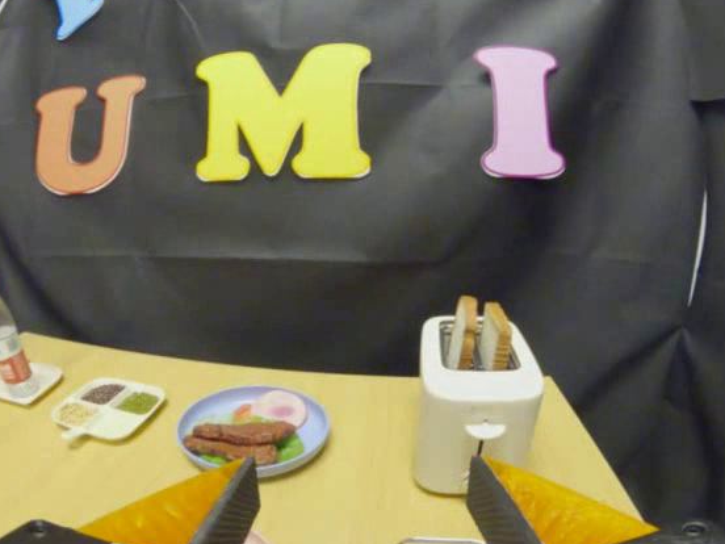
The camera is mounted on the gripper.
Q: The spot at (187, 132) — depth (cm)? Leave out the unit.
A: 78.3
Q: The sectioned tray seen at (108, 408) — depth (cm)? Leave out the unit.
A: 50.3
Q: The wooden table seen at (340, 531) — depth (cm)? Leave out the unit.
A: 34.0
Q: The spot at (141, 513) — depth (cm)? Leave out the unit.
A: 8.9
Q: The white toaster seen at (477, 423) — depth (cm)? Leave out the unit.
A: 35.5
Q: The spot at (548, 402) — depth (cm)? Leave out the unit.
A: 57.2
Q: Please estimate how far the wooden table seen at (340, 531) lies from the spot at (230, 306). (Unit: cm) Leave out the unit.
A: 58.2
Q: Tell me how far into the scene the spot at (230, 306) sits, measured from the camera. (Unit: cm) Leave out the unit.
A: 82.5
